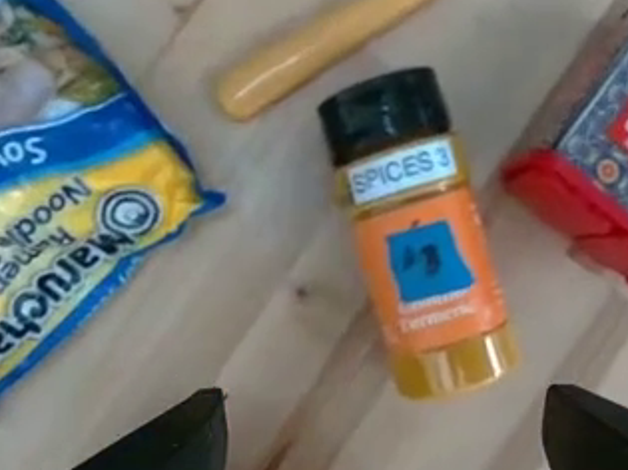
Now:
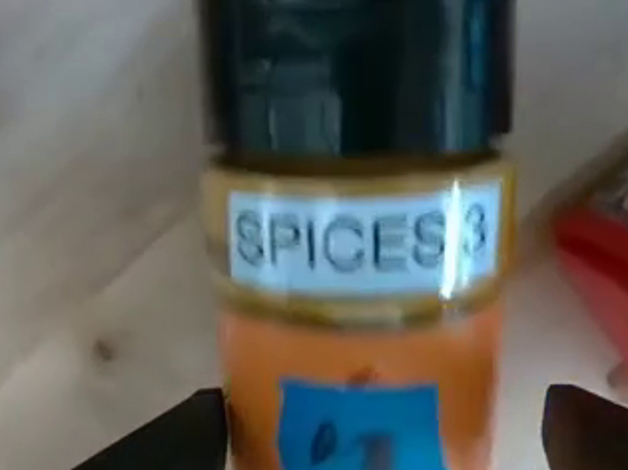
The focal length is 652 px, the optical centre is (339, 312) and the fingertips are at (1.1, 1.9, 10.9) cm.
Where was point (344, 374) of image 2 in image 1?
[408, 224]
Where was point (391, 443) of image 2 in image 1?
[436, 250]
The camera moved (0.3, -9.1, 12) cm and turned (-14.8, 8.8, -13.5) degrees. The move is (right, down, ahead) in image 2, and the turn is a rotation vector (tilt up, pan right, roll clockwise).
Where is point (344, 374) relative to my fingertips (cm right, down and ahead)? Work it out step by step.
In image 1: (408, 224)
Lens distortion: small
With the camera's turn undone = (408, 224) rotated by (14.8, -8.8, 13.5) degrees = (350, 53)
Disparity in y = 53 - 374 = -321 px
Pixels from centre = 53 - 312 = -259 px
Depth = (focal length * move down - pixels from centre * move ahead) / disparity = (652 * (-9.1) - (-259) * 12) / (-321) = (-5933.2 - (-3108)) / (-321) = -2825.2 / (-321) = 8.8 cm
Right of the camera = (x - centre x) * depth / focal length = (344 - 339) * 8.8 / 652 = 0.1 cm
Down from the camera = (y - centre y) * depth / focal length = (374 - 312) * 8.8 / 652 = 0.8 cm
Offset = (right, down, depth) - fingertips = (0.1, 0.8, 8.8) - (1.1, 1.9, 10.9) = (-1.0, -1.1, -2.1) cm
Between the fingers? maybe
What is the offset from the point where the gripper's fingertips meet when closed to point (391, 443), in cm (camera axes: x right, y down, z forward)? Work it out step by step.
In image 1: (436, 250)
Lens distortion: small
With the camera's turn undone = (436, 250) rotated by (14.8, -8.8, 13.5) degrees = (371, 89)
Disparity in y = 89 - 443 = -354 px
Pixels from centre = 89 - 312 = -223 px
Depth = (focal length * move down - pixels from centre * move ahead) / disparity = (652 * (-9.1) - (-223) * 12) / (-354) = (-5933.2 - (-2676)) / (-354) = -3257.2 / (-354) = 9.2 cm
Right of the camera = (x - centre x) * depth / focal length = (391 - 339) * 9.2 / 652 = 0.7 cm
Down from the camera = (y - centre y) * depth / focal length = (443 - 312) * 9.2 / 652 = 1.8 cm
Offset = (right, down, depth) - fingertips = (0.7, 1.8, 9.2) - (1.1, 1.9, 10.9) = (-0.4, -0.1, -1.7) cm
Between the fingers? yes
